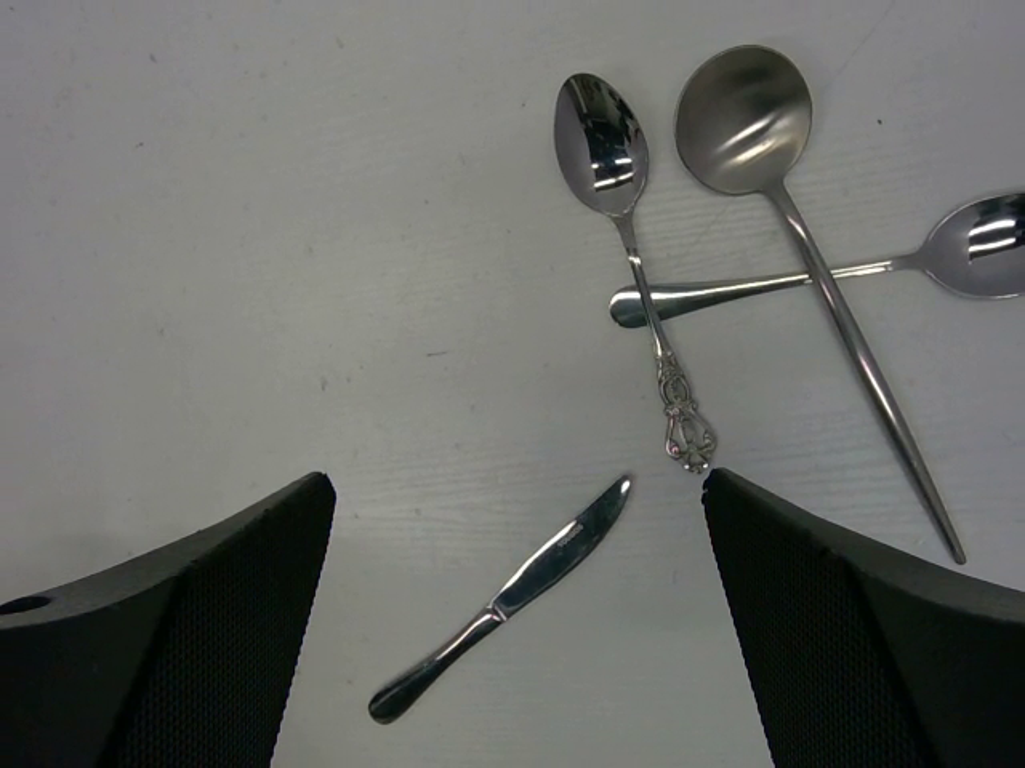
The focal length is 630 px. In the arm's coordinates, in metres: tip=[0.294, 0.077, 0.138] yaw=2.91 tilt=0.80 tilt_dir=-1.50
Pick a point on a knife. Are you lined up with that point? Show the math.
Knife: at (582, 535)
Spot straight below the gripper: (612, 400)
Gap right in the picture ≈ -0.013 m
Gap up in the picture ≈ -0.062 m
Picture right, in the arm's axes = (cos(yaw), sin(yaw)) = (cos(2.91), sin(2.91)) = (-0.973, 0.230)
Picture up, in the arm's axes = (-sin(yaw), cos(yaw)) = (-0.230, -0.973)
Move = gap right × picture right + gap up × picture up = -0.013 × (-0.973, 0.230) + (-0.062) × (-0.230, -0.973) = (0.027, 0.057) m
Goal = tip + move = (0.294, 0.077) + (0.027, 0.057) = (0.321, 0.134) m
Distance to move = √(0.027² + 0.057²) = 0.063 m
Lined up (within 0.02 m)? 0.063 ≥ 0.02, so no
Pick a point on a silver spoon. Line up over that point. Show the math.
Silver spoon: at (972, 255)
Spot straight below the gripper: (612, 400)
Gap right in the picture ≈ 0.126 m
Gap up in the picture ≈ 0.057 m
Picture right, in the arm's axes = (cos(yaw), sin(yaw)) = (cos(2.91), sin(2.91)) = (-0.973, 0.230)
Picture up, in the arm's axes = (-sin(yaw), cos(yaw)) = (-0.230, -0.973)
Move = gap right × picture right + gap up × picture up = 0.126 × (-0.973, 0.230) + 0.057 × (-0.230, -0.973) = (-0.136, -0.026) m
Goal = tip + move = (0.294, 0.077) + (-0.136, -0.026) = (0.158, 0.051) m
Distance to move = √((-0.136)² + (-0.026)²) = 0.138 m
Lined up already (within 0.02 m)? 0.138 ≥ 0.02, so no
